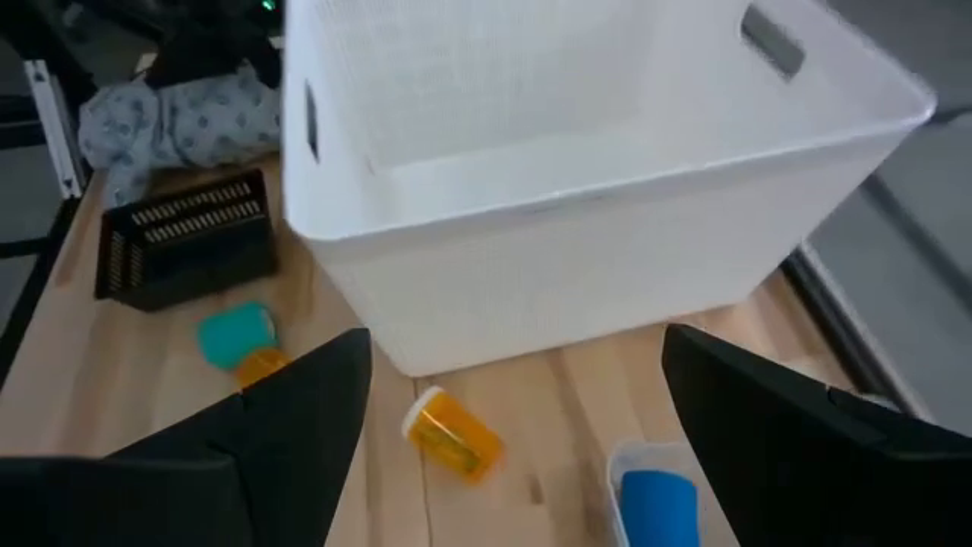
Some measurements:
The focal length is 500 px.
Query: Measure the width of the teal bandage roll at (237, 331) from the image.
Result: 4.4 centimetres.
Query: Which one is closer to the lens, the blue roll at (659, 496) or the teal bandage roll at (237, 331), in this image?
Result: The blue roll.
